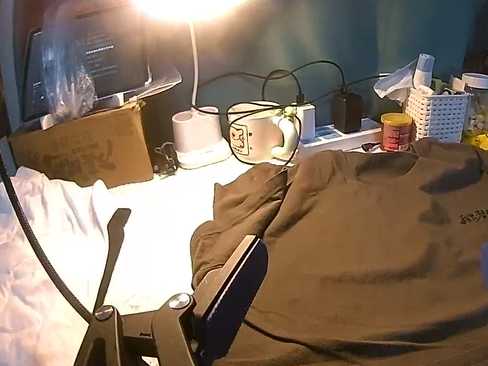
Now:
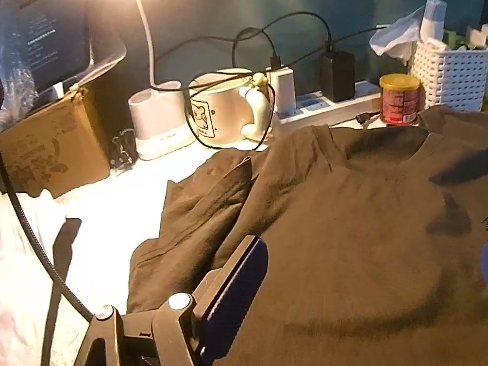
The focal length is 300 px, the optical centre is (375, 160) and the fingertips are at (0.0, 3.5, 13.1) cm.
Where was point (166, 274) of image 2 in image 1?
[225, 247]
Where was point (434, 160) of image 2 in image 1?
[423, 176]
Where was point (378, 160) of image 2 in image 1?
[381, 175]
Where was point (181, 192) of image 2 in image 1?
[228, 192]
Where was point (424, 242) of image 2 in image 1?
[417, 227]
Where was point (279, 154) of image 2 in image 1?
[307, 168]
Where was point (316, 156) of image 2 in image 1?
[334, 171]
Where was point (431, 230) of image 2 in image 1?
[422, 220]
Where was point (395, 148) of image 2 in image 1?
[393, 168]
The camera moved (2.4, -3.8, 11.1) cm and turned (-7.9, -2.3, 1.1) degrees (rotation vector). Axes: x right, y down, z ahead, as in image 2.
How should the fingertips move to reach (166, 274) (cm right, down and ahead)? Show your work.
Same point in image 1: (225, 247)
Lens distortion: too large to triangulate
Estimated depth: about 18.0 cm
Right of the camera: about -16.4 cm
Down from the camera: about 9.0 cm
Offset = (right, down, depth) - fingertips = (-16.4, 9.0, 18.0) - (0.0, 3.5, 13.1) = (-16.4, 5.5, 4.9) cm
Between the fingers? no
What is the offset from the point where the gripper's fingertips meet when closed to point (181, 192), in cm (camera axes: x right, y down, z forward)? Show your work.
Same point in image 1: (228, 192)
Lens distortion: too large to triangulate
Estimated depth: about 27.5 cm
Right of the camera: about -21.1 cm
Down from the camera: about 3.5 cm
Offset = (right, down, depth) - fingertips = (-21.1, 3.5, 27.5) - (0.0, 3.5, 13.1) = (-21.1, 0.0, 14.4) cm
Between the fingers? no
